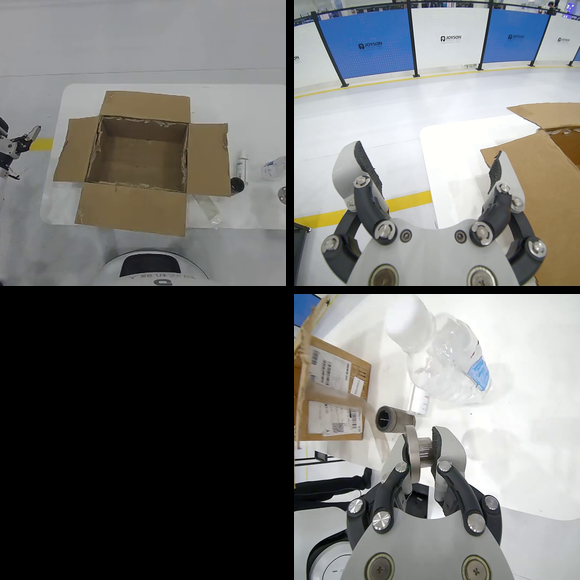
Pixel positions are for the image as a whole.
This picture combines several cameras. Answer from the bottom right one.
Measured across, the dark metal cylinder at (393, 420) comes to 5 cm.
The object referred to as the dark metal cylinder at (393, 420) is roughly 8 cm long.
